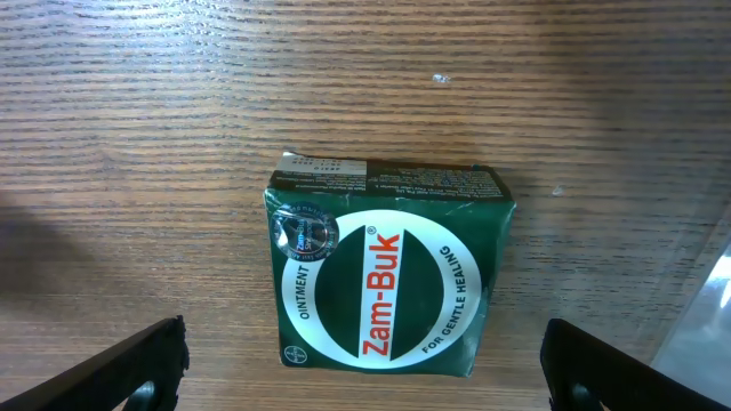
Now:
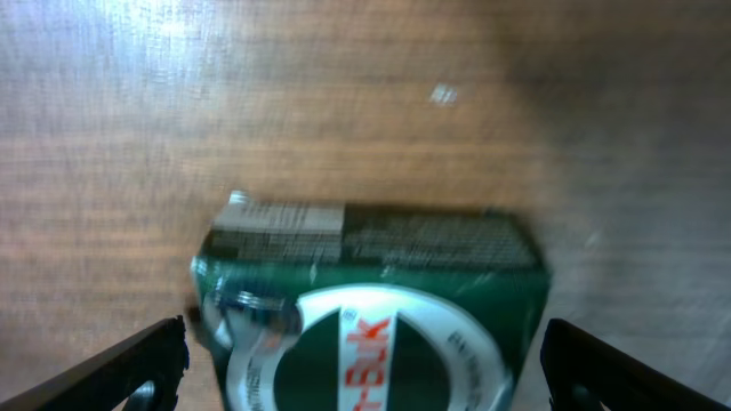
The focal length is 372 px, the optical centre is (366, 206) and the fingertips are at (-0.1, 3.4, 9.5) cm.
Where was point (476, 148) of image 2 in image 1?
[465, 119]
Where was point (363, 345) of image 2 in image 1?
[380, 253]
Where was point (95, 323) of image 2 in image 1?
[172, 256]
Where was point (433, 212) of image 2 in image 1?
[432, 165]
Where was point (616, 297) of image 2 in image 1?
[576, 239]
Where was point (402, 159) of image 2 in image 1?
[410, 126]
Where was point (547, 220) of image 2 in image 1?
[519, 174]
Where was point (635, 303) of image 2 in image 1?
[592, 244]
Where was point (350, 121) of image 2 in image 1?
[373, 97]
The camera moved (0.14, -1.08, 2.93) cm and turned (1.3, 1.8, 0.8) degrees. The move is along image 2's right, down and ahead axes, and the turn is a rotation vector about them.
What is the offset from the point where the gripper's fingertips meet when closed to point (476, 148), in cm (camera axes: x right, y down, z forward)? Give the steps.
Match in image 1: (465, 119)
Lens distortion: small
With the camera's turn undone = (465, 119) rotated by (-1.3, -1.8, -0.8) degrees = (451, 127)
Shift in x = 451 - 476 = -25 px
Pixels from centre = 451 - 366 = 85 px
Depth = (focal length * move right - pixels from centre * move ahead) / shift = (372 * 0.14 - 85 * 2.93) / (-25) = (52.08 - 249.05) / (-25) = -196.97 / (-25) = 7.9 cm
Right of the camera = (x - centre x) * depth / focal length = (476 - 366) * 7.9 / 372 = 2.3 cm
Down from the camera = (y - centre y) * depth / focal length = (148 - 206) * 7.9 / 372 = -1.2 cm
From the fingertips = (right, down, depth) - fingertips = (2.3, -1.2, 7.9) - (-0.1, 3.4, 9.5) = (2.4, -4.6, -1.6) cm
Would closing now pinch that exact spot? no
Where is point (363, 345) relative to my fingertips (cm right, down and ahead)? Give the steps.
Match in image 1: (380, 253)
Lens distortion: small
With the camera's turn undone = (380, 253) rotated by (-1.3, -1.8, -0.8) degrees = (369, 261)
Shift in y = 261 - 345 = -84 px
Pixels from centre = 261 - 206 = 55 px
Depth = (focal length * move down - pixels from centre * move ahead) / shift = (372 * (-1.08) - 55 * 2.93) / (-84) = (-401.76 - 161.15) / (-84) = -562.91 / (-84) = 6.7 cm
Right of the camera = (x - centre x) * depth / focal length = (363 - 366) * 6.7 / 372 = -0.1 cm
Down from the camera = (y - centre y) * depth / focal length = (345 - 206) * 6.7 / 372 = 2.5 cm
From the fingertips = (right, down, depth) - fingertips = (-0.1, 2.5, 6.7) - (-0.1, 3.4, 9.5) = (0.0, -0.9, -2.8) cm
Would closing now pinch that exact spot? no
